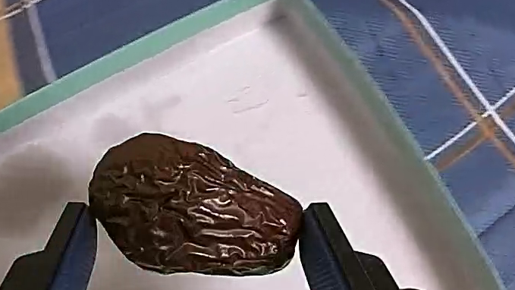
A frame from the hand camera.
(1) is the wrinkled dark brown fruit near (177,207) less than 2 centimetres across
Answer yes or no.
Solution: No.
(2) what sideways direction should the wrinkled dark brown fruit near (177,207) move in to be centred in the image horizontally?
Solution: Right.
